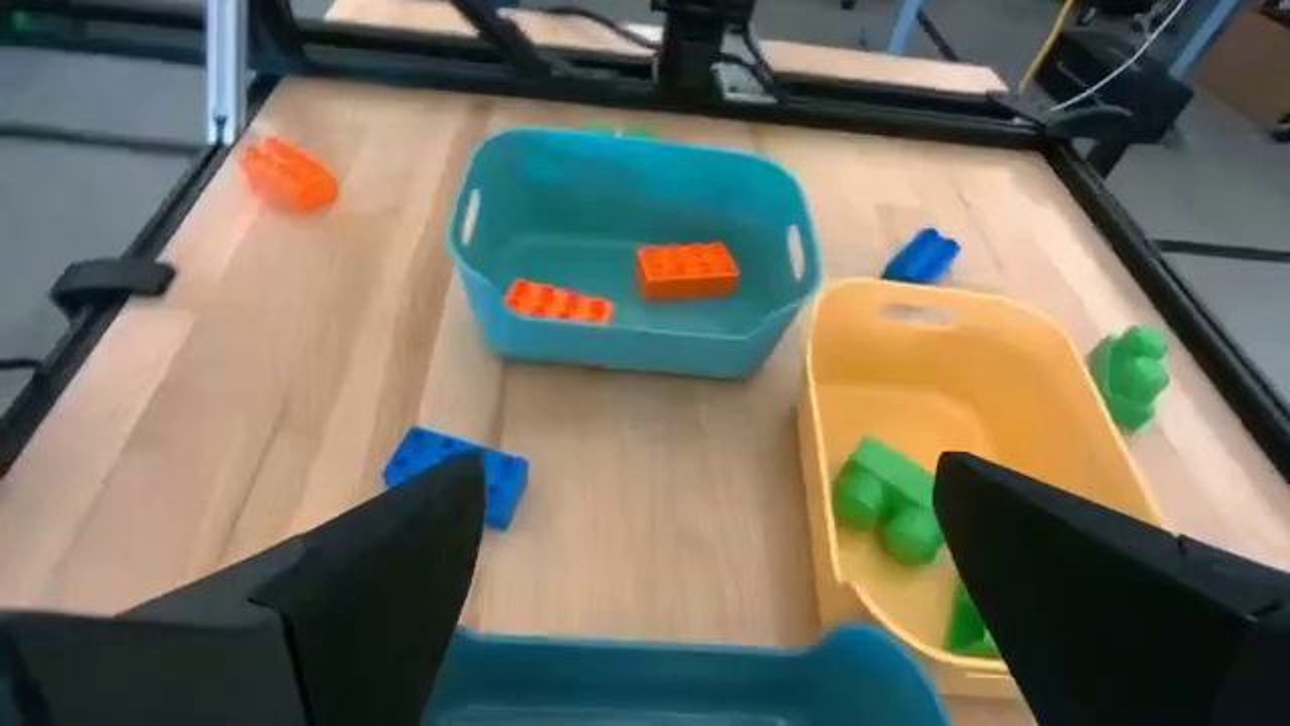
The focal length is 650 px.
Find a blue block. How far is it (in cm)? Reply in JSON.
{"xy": [428, 446], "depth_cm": 31.7}
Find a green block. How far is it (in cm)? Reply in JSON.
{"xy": [970, 642], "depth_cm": 29.1}
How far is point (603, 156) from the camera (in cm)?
41.6
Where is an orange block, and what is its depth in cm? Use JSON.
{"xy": [682, 271], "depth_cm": 41.7}
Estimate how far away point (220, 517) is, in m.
0.300
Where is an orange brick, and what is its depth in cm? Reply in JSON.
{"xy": [567, 303], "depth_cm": 38.6}
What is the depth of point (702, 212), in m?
0.441
